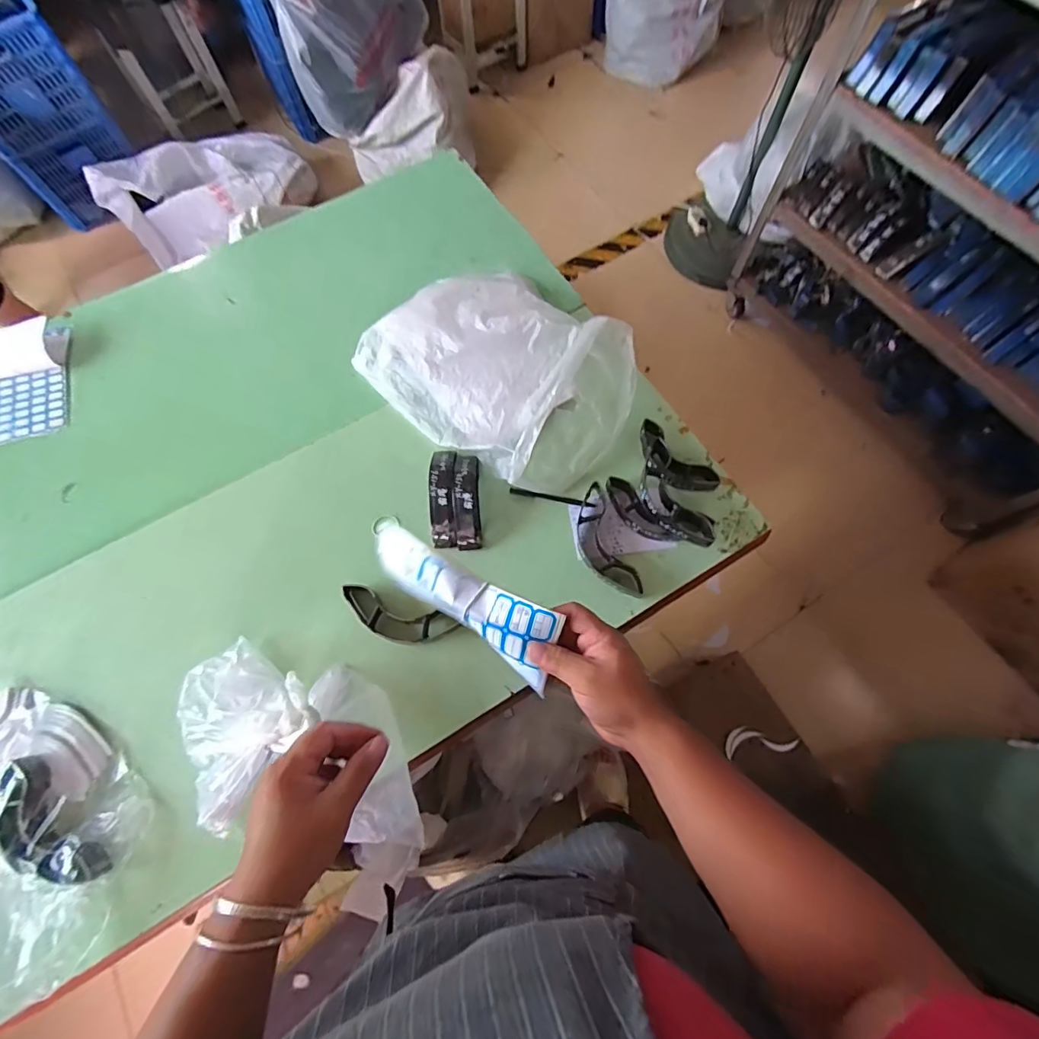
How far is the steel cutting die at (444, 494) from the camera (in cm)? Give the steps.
Opposite edges: (442, 450), (441, 548)
Real size ≈ 15.5 cm
Size in the image = sqrt((442 - 441)^2 + (548 - 450)^2) = 98 px
Focal length ≈ 500 px
Distance from the camera = focal length * real size / size in the image = 500 * 15.5 / 98 = 79.1 cm
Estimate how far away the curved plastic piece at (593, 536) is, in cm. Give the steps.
Opposite edges: (592, 484), (639, 597)
Real size ≈ 18.9 cm
Size in the image = sqrt((639 - 592)^2 + (597 - 484)^2) = 122 px
Distance from the camera = focal length * real size / size in the image = 500 * 18.9 / 122 = 77.5 cm
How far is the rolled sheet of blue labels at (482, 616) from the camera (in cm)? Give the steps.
Opposite edges: (374, 541), (544, 673)
Real size ≈ 19.8 cm
Size in the image = sqrt((544 - 374)^2 + (673 - 541)^2) = 215 px
Distance from the camera = focal length * real size / size in the image = 500 * 19.8 / 215 = 46.0 cm
